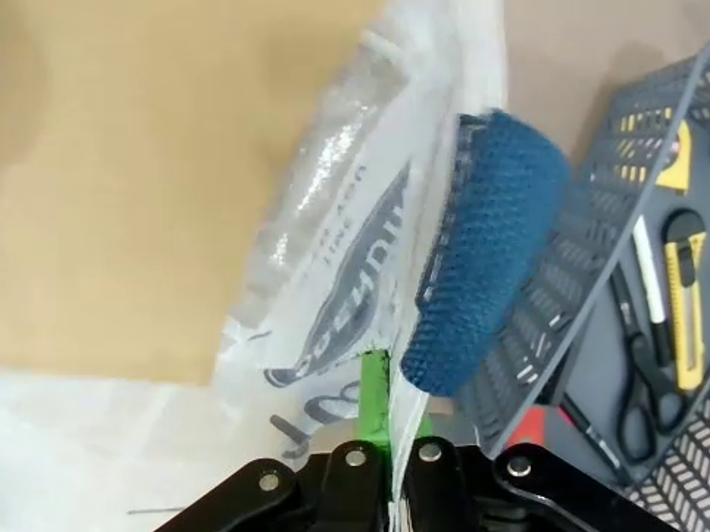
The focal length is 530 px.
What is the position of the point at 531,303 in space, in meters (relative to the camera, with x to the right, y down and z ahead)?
(0.109, 0.023, 0.318)

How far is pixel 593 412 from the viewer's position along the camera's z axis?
1.204ft

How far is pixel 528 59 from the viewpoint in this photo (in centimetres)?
33.5

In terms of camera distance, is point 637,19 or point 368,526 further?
point 637,19

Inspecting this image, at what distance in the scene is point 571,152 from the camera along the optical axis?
13.69 inches

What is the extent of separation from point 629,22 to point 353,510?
380 mm

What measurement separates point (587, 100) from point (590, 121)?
15 mm

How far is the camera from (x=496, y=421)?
27.7cm

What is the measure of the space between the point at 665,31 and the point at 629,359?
24.6 centimetres

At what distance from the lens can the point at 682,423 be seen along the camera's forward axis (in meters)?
0.36

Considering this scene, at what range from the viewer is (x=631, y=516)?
0.252 feet

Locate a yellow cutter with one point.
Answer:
(681, 291)

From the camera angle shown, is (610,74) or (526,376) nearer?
(526,376)

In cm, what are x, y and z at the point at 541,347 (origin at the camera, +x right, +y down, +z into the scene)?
(9.9, 4.3, 26.8)

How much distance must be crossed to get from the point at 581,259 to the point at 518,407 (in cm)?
8.7

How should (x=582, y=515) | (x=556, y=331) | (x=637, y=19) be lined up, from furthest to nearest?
(x=637, y=19), (x=556, y=331), (x=582, y=515)

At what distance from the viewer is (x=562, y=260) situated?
0.30 m

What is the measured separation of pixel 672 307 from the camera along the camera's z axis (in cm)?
34.6
